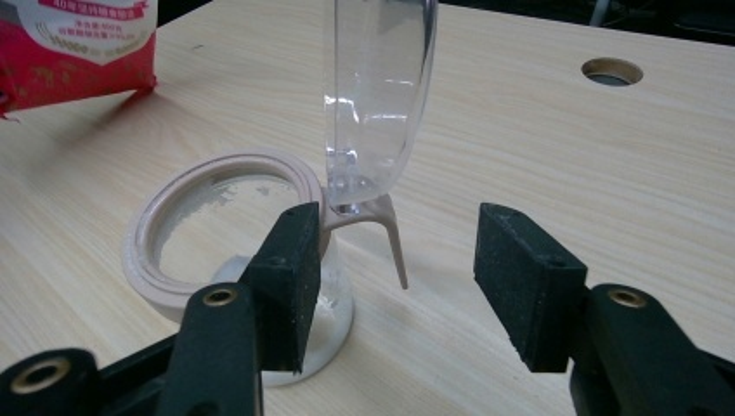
- sensor-to-hinge clip at (x=387, y=212) distance: 6.0 inches
- camera-to-point at (x=569, y=195) distance: 10.0 inches
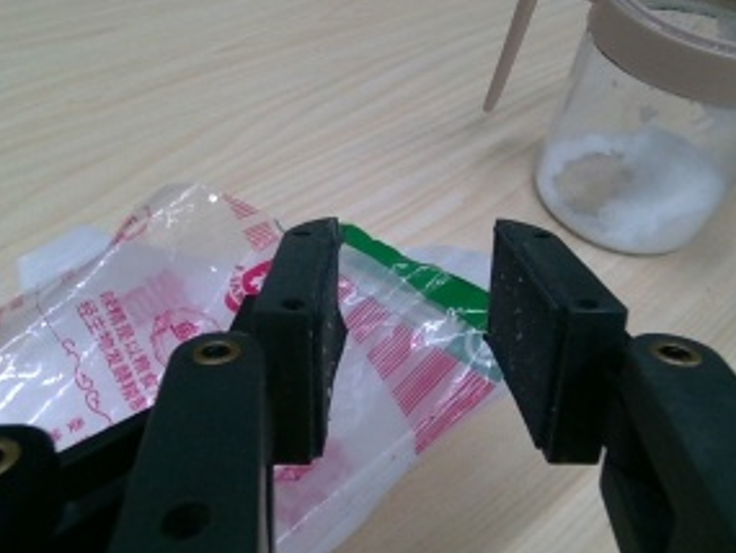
- sensor-to-crinkled bag at (x=91, y=344) distance: 5.8 inches
- camera-to-point at (x=42, y=16) distance: 13.1 inches
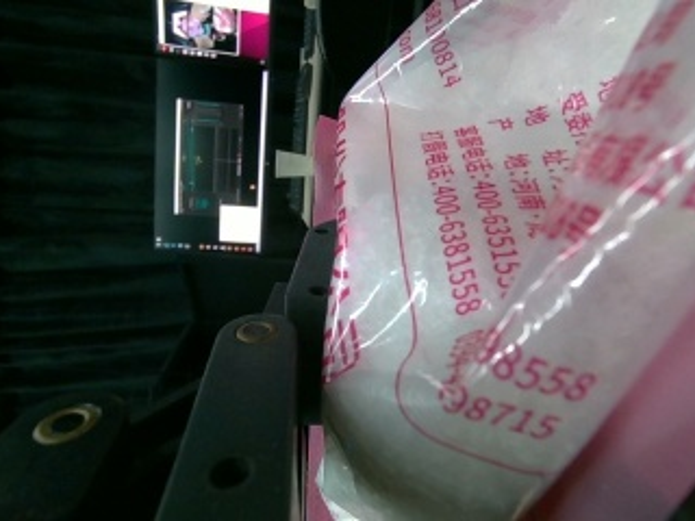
- sensor-to-point at (x=55, y=79) distance: 84.4 inches
- camera-to-point at (x=72, y=211) distance: 88.6 inches
